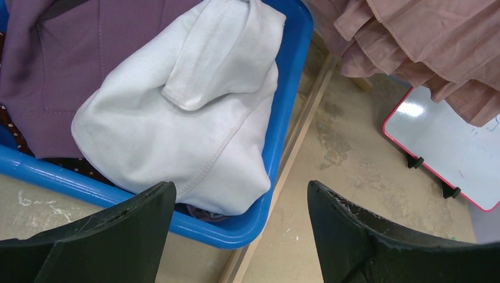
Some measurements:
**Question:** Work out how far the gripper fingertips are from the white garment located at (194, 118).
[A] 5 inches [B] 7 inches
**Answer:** A

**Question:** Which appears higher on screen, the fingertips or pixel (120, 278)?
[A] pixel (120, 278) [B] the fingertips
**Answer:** B

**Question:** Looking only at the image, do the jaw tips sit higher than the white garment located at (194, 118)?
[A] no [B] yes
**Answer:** A

